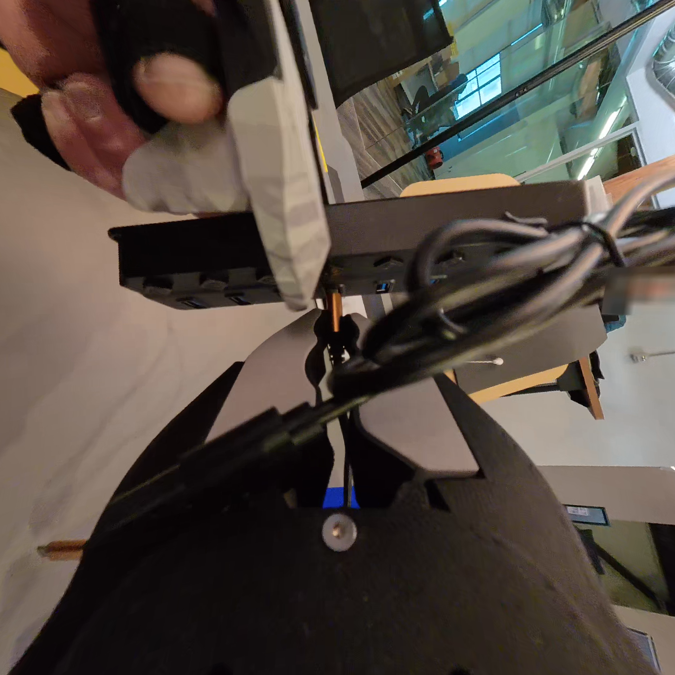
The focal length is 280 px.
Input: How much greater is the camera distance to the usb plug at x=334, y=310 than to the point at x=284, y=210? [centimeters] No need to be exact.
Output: 5
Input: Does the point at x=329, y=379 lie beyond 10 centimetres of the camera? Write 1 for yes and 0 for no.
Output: 0
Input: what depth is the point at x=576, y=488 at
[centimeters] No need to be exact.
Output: 445
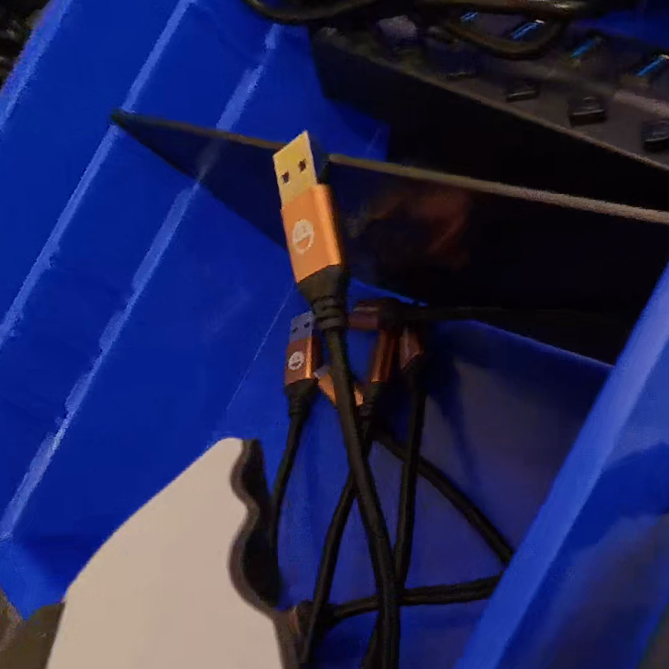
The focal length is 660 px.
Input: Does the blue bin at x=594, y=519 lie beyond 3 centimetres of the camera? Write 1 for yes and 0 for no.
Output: 1
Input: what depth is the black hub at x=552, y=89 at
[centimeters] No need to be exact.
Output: 18
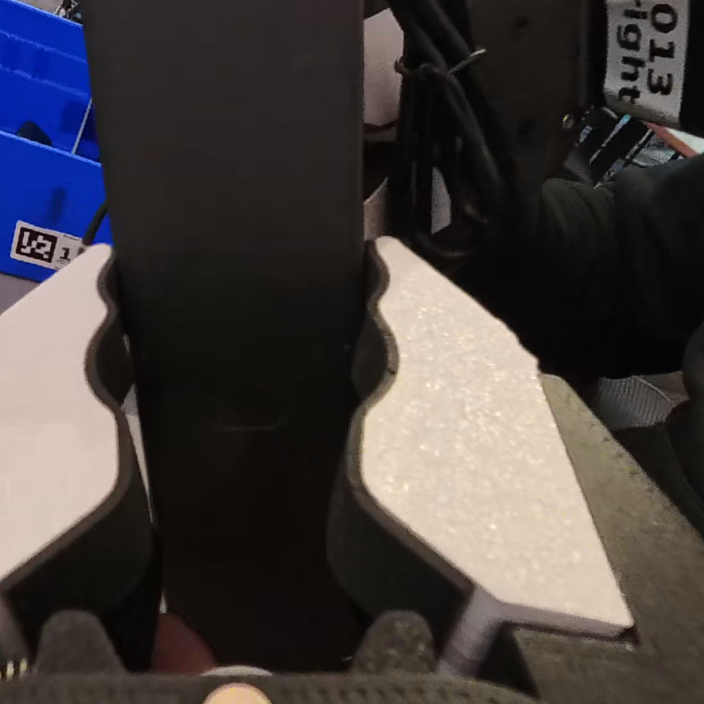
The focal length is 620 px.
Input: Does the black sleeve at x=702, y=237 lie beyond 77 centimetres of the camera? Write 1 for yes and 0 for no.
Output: 0
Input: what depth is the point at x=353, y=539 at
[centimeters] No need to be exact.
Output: 8
